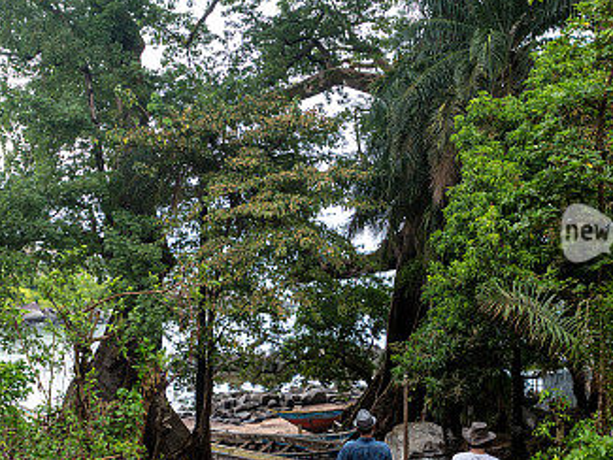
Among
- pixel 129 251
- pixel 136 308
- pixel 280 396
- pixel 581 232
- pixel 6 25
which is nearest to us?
pixel 581 232

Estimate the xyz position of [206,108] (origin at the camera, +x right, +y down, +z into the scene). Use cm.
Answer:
(-174, -209, 1489)

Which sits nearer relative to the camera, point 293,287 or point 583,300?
point 583,300

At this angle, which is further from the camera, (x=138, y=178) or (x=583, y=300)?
(x=138, y=178)

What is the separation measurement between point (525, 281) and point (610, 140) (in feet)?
9.52

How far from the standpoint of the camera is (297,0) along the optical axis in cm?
2043

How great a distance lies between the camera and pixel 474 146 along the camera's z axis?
43.7 feet

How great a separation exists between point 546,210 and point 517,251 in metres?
2.20

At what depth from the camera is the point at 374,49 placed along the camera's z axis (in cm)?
2082

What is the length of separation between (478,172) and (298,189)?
11.2 feet

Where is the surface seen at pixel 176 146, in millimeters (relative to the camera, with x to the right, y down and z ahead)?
(-2251, -1439, 14795)

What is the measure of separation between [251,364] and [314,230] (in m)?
3.04

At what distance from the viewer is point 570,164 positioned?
30.4ft

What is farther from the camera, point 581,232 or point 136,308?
point 136,308

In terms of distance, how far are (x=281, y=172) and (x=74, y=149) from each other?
208 inches

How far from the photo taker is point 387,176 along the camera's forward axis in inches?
698

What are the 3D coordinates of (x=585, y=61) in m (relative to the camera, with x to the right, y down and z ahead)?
(2.88, -1.76, 9.40)

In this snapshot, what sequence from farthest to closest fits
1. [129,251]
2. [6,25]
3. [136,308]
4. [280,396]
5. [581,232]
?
1. [280,396]
2. [6,25]
3. [129,251]
4. [136,308]
5. [581,232]

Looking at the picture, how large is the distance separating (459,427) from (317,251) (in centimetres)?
531

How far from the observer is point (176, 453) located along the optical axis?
48.9 feet

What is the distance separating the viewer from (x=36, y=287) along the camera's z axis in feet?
45.0

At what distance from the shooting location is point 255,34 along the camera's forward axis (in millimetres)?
20382

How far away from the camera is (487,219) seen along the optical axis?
11.9 metres
